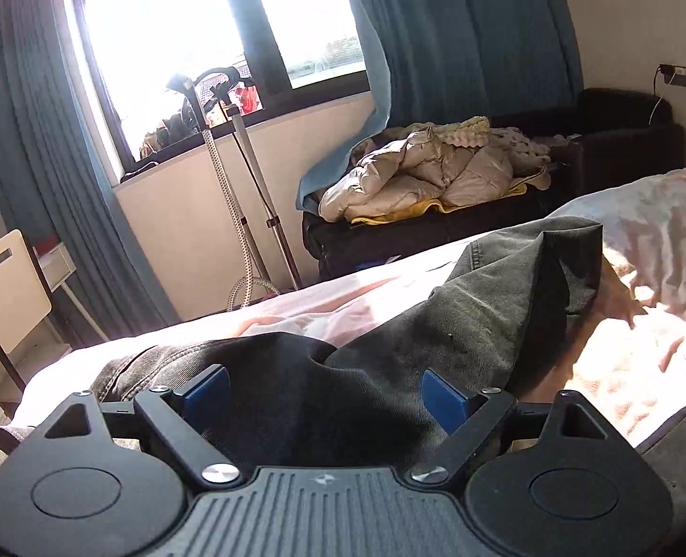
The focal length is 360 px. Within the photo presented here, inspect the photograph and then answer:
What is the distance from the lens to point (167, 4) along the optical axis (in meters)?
1.167

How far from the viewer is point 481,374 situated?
226mm

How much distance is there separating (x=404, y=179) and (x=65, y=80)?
1535 mm

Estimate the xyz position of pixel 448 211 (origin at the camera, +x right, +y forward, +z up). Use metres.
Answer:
(0.313, 1.013, 0.200)

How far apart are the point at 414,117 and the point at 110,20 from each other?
62.69 inches

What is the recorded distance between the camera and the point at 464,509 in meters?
0.050

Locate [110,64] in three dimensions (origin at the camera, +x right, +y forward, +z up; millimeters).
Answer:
(-1139, 1245, 1084)

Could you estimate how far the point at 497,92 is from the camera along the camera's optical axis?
135.9 cm

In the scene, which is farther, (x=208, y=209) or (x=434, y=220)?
(x=208, y=209)

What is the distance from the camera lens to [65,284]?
1.274 metres

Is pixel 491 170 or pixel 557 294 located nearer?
pixel 557 294

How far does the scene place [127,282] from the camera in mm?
1445

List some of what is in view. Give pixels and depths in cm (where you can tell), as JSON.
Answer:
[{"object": "dark grey garment", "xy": [471, 311], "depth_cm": 26.2}, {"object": "garment steamer stand", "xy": [255, 171], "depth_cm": 110.0}, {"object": "bed sheet", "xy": [281, 311]}]

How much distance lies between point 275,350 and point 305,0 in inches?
65.69

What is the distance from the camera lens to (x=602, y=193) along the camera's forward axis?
0.464 meters

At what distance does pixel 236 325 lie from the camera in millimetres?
372

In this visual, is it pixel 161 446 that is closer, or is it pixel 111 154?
pixel 161 446

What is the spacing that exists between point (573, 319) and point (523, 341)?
3.17 inches
